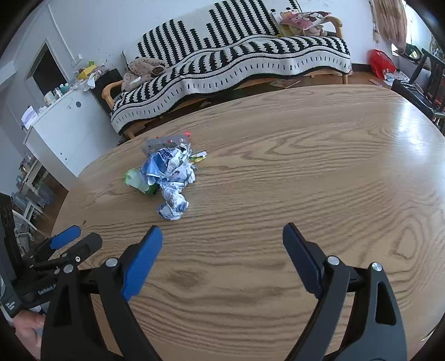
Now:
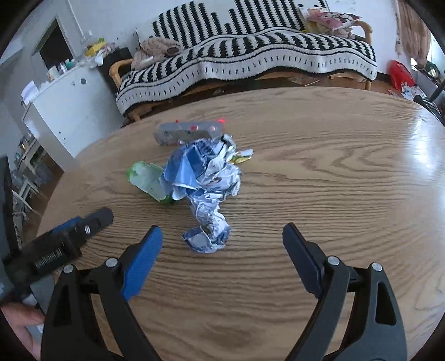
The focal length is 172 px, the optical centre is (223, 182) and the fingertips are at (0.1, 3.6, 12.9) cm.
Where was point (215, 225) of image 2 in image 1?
[175, 199]
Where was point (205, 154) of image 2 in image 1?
[166, 157]
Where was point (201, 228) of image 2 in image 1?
[166, 202]
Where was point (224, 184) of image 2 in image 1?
[183, 175]
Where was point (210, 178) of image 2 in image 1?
[172, 172]
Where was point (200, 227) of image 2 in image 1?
[166, 202]
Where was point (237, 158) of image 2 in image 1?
[195, 158]
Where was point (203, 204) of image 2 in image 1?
[169, 188]
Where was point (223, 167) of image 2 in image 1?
[180, 164]
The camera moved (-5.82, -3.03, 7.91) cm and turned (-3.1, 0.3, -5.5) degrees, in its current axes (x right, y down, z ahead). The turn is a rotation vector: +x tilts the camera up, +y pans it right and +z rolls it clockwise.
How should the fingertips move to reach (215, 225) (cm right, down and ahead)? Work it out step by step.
Same point in image 1: (175, 199)
Lens distortion: small
Corrected for the turn = (175, 199) rotated by (3.1, -0.3, 5.5) degrees = (173, 185)
Shift in x = 173 − 215 = -42 px
Pixels from centre = 173 − 223 = -50 px
Depth = (focal length × move right − pixels from centre × move ahead) / shift = (172 × (-5.82) − (-50) × 7.91) / (-42) = (-1001.04 − (-395.5)) / (-42) = -605.54 / (-42) = 14.4 cm
Right of the camera = (x − centre x) × depth / focal length = (215 − 223) × 14.4 / 172 = -0.7 cm
Down from the camera = (y − centre y) × depth / focal length = (225 − 182) × 14.4 / 172 = 3.6 cm
From the fingertips = (right, down, depth) − fingertips = (-0.7, 3.6, 14.4) − (0.1, 3.6, 12.9) = (-0.8, 0.0, 1.5) cm
Between the fingers? maybe
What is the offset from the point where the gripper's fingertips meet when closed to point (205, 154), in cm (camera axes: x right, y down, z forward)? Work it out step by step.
Same point in image 1: (166, 157)
Lens distortion: too large to triangulate
Depth by eye ≈ 13.4 cm
Right of the camera = (x − centre x) × depth / focal length = (205 − 223) × 13.4 / 172 = -1.4 cm
Down from the camera = (y − centre y) × depth / focal length = (154 − 182) × 13.4 / 172 = -2.2 cm
From the fingertips = (right, down, depth) − fingertips = (-1.4, -2.2, 13.4) − (0.1, 3.6, 12.9) = (-1.5, -5.8, 0.5) cm
Between the fingers? no
